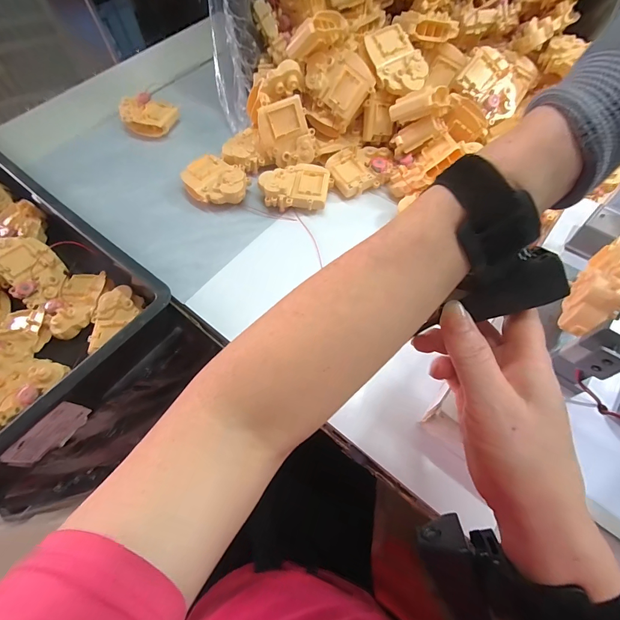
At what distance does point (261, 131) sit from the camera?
47.5 centimetres

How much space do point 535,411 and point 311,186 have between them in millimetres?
384

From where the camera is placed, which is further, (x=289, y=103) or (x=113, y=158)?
(x=113, y=158)

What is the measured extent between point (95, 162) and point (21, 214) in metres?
0.14

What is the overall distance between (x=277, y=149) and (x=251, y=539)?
0.53 m

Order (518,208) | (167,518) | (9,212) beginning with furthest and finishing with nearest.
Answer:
(9,212), (518,208), (167,518)

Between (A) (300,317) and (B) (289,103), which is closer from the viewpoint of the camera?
(A) (300,317)

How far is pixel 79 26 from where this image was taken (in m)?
1.20

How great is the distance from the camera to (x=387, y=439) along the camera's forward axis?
1.126ft

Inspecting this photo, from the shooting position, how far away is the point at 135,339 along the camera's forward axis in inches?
15.18

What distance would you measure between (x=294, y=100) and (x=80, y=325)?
0.42 metres

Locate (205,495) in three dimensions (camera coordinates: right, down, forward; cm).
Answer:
(-4.5, 7.9, 14.5)

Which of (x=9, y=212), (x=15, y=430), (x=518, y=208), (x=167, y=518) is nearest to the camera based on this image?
(x=167, y=518)

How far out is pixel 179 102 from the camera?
0.64 meters

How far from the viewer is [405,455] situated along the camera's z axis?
0.34 m

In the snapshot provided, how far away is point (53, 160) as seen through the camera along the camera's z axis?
0.54m

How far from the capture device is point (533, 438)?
6.91 inches

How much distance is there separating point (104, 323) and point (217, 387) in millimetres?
356

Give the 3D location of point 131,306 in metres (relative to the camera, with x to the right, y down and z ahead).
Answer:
(-0.238, -0.004, 0.453)

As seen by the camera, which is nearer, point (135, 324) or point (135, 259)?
point (135, 324)

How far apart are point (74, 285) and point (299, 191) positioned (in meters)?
0.34

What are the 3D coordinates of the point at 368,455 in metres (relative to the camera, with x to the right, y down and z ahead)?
(0.059, 0.147, 0.341)

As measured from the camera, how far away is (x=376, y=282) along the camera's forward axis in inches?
6.53
